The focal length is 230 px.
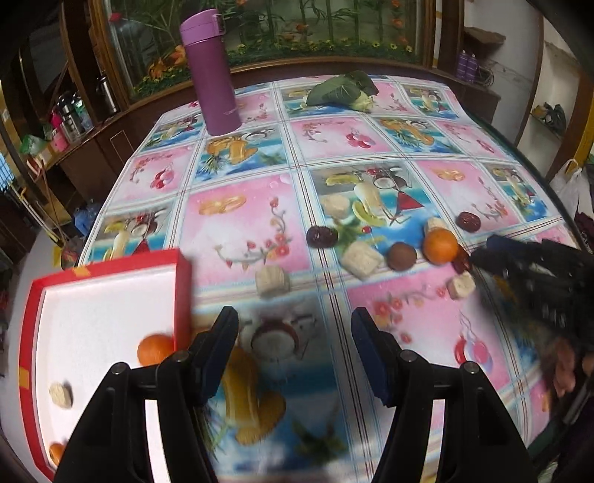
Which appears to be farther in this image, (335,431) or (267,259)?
(267,259)

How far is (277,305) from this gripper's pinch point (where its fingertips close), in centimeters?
4.0

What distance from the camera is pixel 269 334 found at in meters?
0.16

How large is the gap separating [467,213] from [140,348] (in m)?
0.31

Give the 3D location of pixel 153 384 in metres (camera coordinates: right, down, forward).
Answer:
(-0.053, 0.049, 0.063)

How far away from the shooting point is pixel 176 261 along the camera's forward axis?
0.580 ft

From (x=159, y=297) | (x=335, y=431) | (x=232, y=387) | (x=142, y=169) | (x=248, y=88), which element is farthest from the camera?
(x=248, y=88)

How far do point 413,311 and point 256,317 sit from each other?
0.12 metres

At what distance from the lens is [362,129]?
313 millimetres

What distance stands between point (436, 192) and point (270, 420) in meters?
0.27

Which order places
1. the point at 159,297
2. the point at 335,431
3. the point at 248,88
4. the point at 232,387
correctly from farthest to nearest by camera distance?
the point at 248,88
the point at 159,297
the point at 232,387
the point at 335,431

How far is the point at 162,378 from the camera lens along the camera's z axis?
0.194 ft

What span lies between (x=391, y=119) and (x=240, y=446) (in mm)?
484

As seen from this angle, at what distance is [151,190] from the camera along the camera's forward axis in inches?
10.63

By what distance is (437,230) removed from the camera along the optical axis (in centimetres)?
16.5

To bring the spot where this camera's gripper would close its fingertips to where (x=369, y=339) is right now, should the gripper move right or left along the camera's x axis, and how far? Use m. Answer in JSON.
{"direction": "right", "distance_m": 0.031}

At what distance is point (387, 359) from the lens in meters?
0.07

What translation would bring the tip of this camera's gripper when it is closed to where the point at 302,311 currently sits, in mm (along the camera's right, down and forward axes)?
(6, 9, 34)

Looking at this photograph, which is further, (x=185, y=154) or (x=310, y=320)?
(x=185, y=154)

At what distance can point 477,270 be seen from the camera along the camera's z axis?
0.17 m

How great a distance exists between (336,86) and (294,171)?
243mm

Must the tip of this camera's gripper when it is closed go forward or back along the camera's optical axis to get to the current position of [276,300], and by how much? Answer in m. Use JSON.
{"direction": "forward", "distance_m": 0.040}

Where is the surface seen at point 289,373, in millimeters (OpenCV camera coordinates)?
(-4, 81, 139)

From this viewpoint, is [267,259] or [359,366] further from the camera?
[267,259]

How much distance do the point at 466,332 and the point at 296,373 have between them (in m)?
0.14

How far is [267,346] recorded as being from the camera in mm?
151

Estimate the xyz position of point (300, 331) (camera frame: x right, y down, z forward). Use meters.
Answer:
(0.004, 0.057, 0.155)
